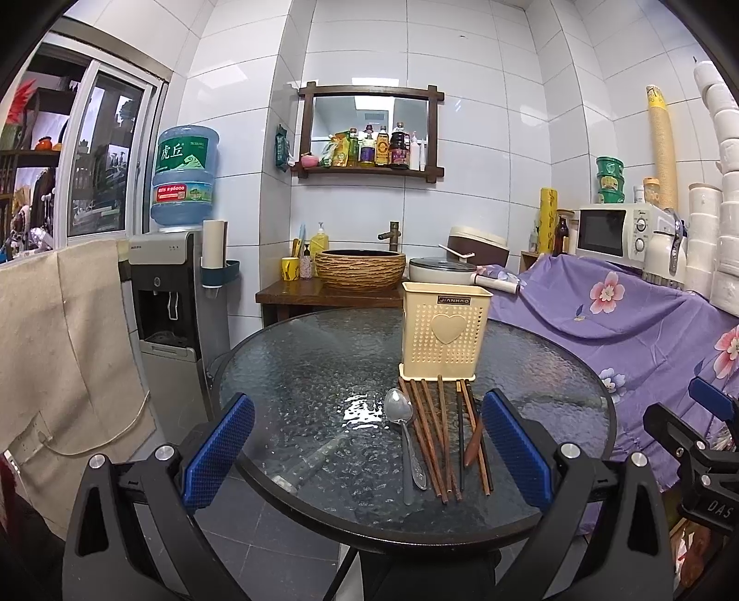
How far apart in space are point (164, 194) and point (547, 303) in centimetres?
148.2

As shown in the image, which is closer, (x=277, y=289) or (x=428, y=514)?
(x=428, y=514)

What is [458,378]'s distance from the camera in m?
0.47

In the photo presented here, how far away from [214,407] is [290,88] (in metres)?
1.47

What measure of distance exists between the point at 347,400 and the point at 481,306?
0.834 feet

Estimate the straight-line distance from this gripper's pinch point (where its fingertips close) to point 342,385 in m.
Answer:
0.34

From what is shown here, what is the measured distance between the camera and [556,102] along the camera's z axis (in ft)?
3.44

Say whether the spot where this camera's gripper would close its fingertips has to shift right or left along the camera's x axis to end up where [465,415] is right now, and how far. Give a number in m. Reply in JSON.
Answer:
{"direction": "right", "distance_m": 0.140}

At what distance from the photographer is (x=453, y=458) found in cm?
28.9

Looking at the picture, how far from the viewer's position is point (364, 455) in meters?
0.30

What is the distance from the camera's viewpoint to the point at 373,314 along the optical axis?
2.770ft

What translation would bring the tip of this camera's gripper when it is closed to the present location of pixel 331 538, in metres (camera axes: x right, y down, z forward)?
(-0.034, 0.176, 0.069)

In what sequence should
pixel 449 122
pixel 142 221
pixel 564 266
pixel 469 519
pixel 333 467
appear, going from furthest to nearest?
pixel 449 122 → pixel 564 266 → pixel 142 221 → pixel 333 467 → pixel 469 519

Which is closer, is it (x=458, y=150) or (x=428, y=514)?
(x=428, y=514)

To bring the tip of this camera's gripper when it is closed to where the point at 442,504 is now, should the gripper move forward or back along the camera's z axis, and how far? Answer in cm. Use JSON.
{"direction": "forward", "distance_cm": 9.6}

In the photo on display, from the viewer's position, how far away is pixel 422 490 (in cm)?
24.5

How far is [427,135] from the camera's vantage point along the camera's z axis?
1.26 meters

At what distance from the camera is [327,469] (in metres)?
0.27

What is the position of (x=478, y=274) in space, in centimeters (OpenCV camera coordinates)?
(43.9, -14.7, 106.2)

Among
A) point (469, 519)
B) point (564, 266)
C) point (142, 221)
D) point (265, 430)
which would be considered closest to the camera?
point (469, 519)

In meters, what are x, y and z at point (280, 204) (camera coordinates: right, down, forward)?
(-0.419, -0.509, 1.241)

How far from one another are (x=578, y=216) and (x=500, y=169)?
523 millimetres

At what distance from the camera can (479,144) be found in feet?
4.18

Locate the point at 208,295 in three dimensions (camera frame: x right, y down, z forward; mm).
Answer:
(-576, -58, 906)

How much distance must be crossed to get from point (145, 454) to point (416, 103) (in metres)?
2.18

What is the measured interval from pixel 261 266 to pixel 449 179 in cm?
103.5
